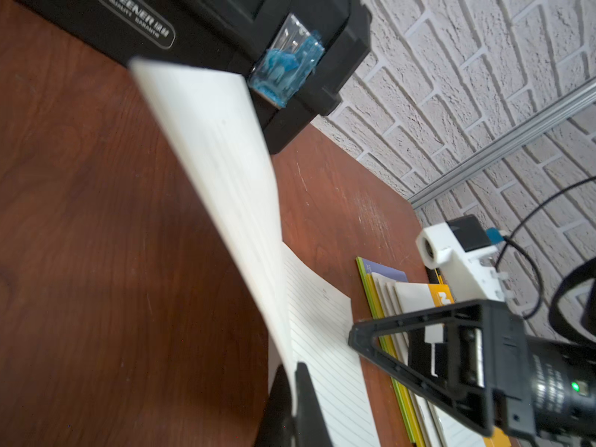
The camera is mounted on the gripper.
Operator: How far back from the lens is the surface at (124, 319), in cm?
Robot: 15.0 cm
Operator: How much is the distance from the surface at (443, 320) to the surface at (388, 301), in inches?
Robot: 7.1 in
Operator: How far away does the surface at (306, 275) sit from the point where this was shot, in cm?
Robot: 28.0 cm
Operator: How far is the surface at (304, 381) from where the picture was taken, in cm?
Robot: 8.0 cm
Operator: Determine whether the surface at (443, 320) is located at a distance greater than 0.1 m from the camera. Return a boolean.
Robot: true
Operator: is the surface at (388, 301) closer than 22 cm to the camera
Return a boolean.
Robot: false
